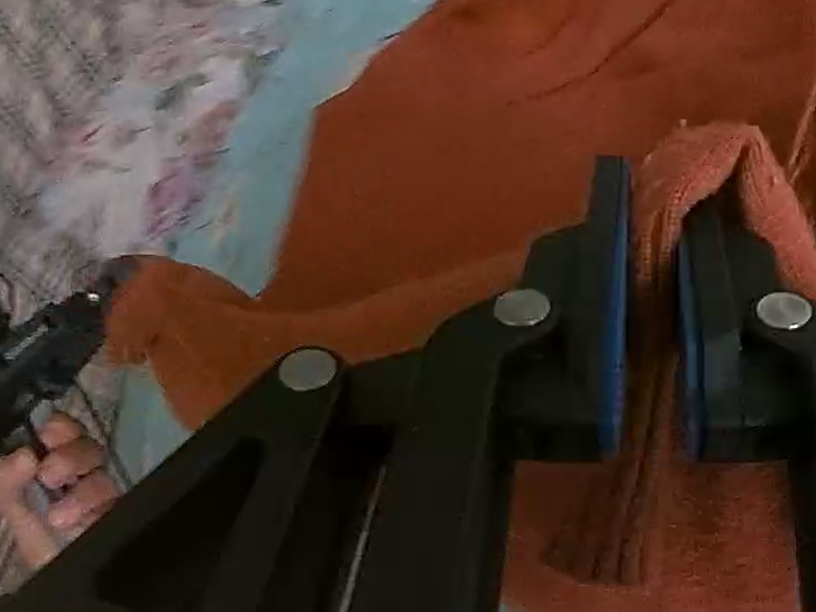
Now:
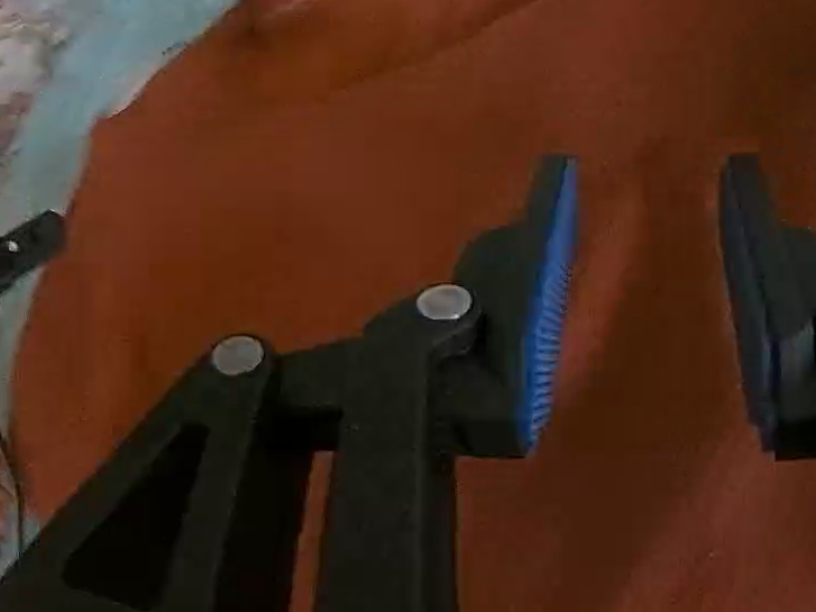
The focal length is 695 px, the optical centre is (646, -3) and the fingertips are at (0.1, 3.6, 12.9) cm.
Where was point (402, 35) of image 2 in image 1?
out of view
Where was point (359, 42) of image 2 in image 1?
[554, 7]
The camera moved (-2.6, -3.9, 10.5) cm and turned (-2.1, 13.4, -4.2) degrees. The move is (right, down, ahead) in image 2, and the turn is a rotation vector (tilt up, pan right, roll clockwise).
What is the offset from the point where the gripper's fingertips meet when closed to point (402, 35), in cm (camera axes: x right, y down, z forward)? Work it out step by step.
In image 1: out of view, so can't triangulate
Depth by eye ~ 24.9 cm
Right of the camera ~ -9.1 cm
Down from the camera ~ 1.4 cm
From the fingertips = (right, down, depth) - fingertips = (-9.1, 1.4, 24.9) - (0.1, 3.6, 12.9) = (-9.2, -2.2, 12.0) cm
Between the fingers? no
